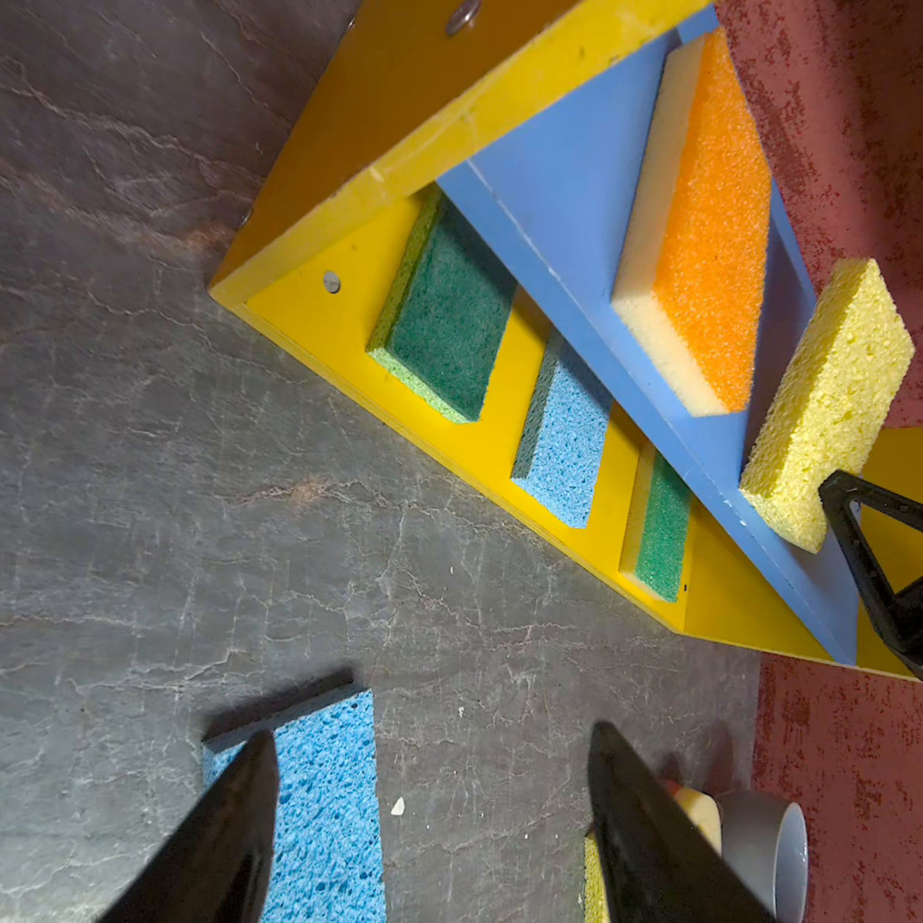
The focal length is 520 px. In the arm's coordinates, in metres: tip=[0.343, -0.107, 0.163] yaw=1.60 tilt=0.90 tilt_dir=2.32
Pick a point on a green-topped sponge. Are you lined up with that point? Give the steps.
Green-topped sponge: at (441, 324)
Where the gripper would land, going straight down: (160, 621)
Offset right in the image ≈ 0.121 m
Offset up in the image ≈ 0.130 m
Image right, in the arm's axes = (cos(yaw), sin(yaw)) = (cos(1.60), sin(1.60)) = (-0.029, 1.000)
Image up, in the arm's axes = (-sin(yaw), cos(yaw)) = (-1.000, -0.029)
Move = offset right * image right + offset up * image up = 0.121 * (-0.029, 1.000) + 0.130 * (-1.000, -0.029) = (-0.134, 0.117) m
Goal = tip + move = (0.343, -0.107) + (-0.134, 0.117) = (0.209, 0.010) m
Distance to move = sqrt((-0.134)^2 + 0.117^2) = 0.178 m
Lined up (within 0.02 m)? 0.178 >= 0.02, so no
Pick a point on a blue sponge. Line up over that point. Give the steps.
Blue sponge: at (559, 453)
Where the gripper would land, going straight down: (160, 621)
Offset right in the image ≈ 0.236 m
Offset up in the image ≈ 0.073 m
Image right, in the arm's axes = (cos(yaw), sin(yaw)) = (cos(1.60), sin(1.60)) = (-0.029, 1.000)
Image up, in the arm's axes = (-sin(yaw), cos(yaw)) = (-1.000, -0.029)
Move = offset right * image right + offset up * image up = 0.236 * (-0.029, 1.000) + 0.073 * (-1.000, -0.029) = (-0.080, 0.234) m
Goal = tip + move = (0.343, -0.107) + (-0.080, 0.234) = (0.263, 0.127) m
Distance to move = sqrt((-0.080)^2 + 0.234^2) = 0.247 m
Lined up before the move (within 0.02 m)? 0.247 >= 0.02, so no
